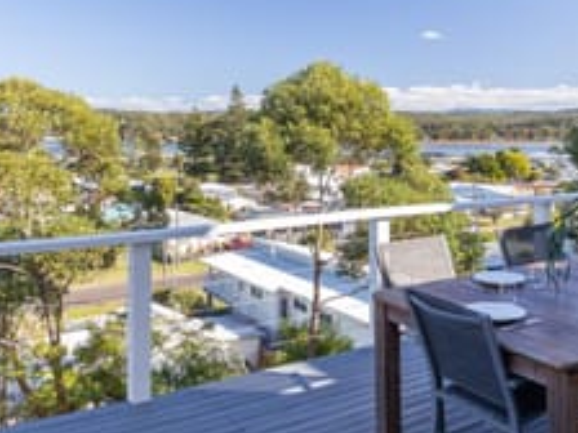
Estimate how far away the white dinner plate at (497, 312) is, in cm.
251.0
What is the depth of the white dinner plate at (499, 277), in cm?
299.2
